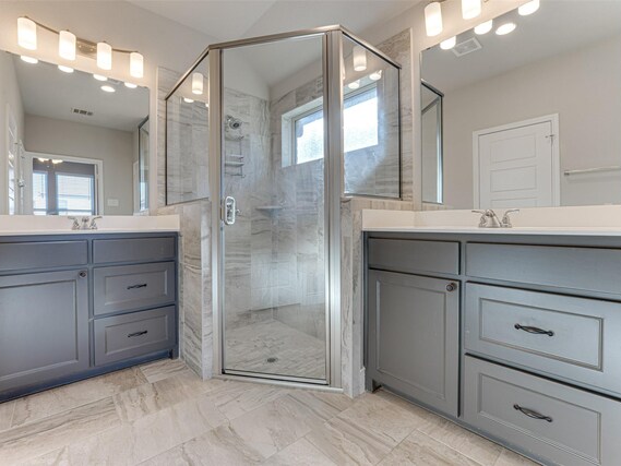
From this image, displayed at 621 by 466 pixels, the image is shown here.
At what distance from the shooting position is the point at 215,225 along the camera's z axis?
1.82 m

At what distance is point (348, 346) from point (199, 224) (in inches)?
43.2

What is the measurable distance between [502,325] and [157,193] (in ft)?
7.87

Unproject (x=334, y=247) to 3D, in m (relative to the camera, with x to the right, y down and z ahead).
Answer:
(0.12, 0.08, 1.66)

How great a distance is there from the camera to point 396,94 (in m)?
2.06

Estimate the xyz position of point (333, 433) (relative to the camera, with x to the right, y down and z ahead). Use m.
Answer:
(0.09, 0.86, 1.33)

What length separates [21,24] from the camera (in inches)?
71.5

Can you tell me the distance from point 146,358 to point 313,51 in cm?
217

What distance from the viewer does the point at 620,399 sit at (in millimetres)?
974

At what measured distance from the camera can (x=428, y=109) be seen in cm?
194

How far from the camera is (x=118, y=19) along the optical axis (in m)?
2.25

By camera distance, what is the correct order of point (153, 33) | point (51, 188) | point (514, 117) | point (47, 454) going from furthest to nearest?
point (153, 33) > point (51, 188) > point (514, 117) > point (47, 454)

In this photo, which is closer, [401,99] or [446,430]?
[446,430]

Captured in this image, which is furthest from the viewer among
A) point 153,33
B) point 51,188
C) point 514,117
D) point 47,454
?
point 153,33

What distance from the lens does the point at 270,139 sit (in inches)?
97.8

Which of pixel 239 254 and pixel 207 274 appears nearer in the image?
pixel 207 274

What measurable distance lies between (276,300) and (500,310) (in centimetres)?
166

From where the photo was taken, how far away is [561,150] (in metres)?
1.46

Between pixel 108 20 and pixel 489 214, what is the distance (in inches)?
113

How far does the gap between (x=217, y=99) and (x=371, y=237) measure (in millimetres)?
1263

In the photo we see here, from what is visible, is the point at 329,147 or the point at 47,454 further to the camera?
the point at 329,147

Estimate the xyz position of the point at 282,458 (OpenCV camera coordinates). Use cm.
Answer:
(-11, 86, 117)

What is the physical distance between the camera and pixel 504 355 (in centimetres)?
119
